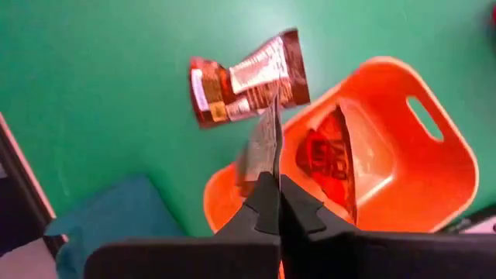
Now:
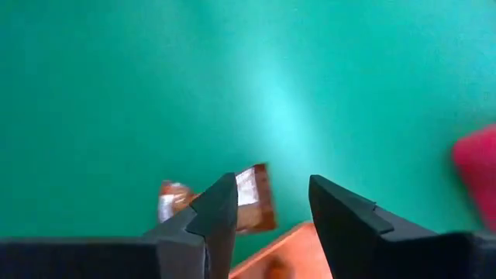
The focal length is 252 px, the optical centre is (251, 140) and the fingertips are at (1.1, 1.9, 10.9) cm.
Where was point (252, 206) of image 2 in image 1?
[285, 79]
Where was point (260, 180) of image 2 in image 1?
[291, 51]
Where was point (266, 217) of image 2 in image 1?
[299, 90]
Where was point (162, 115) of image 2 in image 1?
out of view
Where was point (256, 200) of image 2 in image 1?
[289, 72]
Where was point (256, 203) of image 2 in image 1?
[289, 77]
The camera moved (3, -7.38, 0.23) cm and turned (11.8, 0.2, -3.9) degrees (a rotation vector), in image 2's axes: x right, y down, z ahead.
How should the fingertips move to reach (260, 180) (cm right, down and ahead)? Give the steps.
In image 1: (291, 51)
Lens distortion: small
Corrected for the turn = (291, 51) rotated by (-11.8, -0.2, 3.9) degrees = (292, 109)
Shift in y = 109 − 180 = -71 px
Pixels from centre = 109 − 140 = -31 px
Depth = (focal length × move down − pixels from centre × move ahead) / shift = (252 × (-7.38) − (-31) × 0.23) / (-71) = (-1859.76 − (-7.13)) / (-71) = -1852.63 / (-71) = 26.1 cm
Right of the camera = (x − centre x) × depth / focal length = (260 − 251) × 26.1 / 252 = 0.9 cm
Down from the camera = (y − centre y) × depth / focal length = (180 − 140) × 26.1 / 252 = 4.1 cm
Offset = (right, down, depth) − fingertips = (0.9, 4.1, 26.1) − (1.1, 1.9, 10.9) = (-0.2, 2.2, 15.2) cm
If I closed now, would that point be between the fingertips? no
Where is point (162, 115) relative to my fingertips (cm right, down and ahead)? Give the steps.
In image 1: out of view, so can't triangulate
Depth ≈ 29.8 cm
Right of the camera = (x − centre x) × depth / focal length = (162 − 251) × 29.8 / 252 = -10.5 cm
Down from the camera = (y − centre y) × depth / focal length = (115 − 140) × 29.8 / 252 = -3.0 cm
Offset = (right, down, depth) − fingertips = (-10.5, -3.0, 29.8) − (1.1, 1.9, 10.9) = (-11.6, -4.9, 18.9) cm
If I closed now, would that point be between the fingertips? no
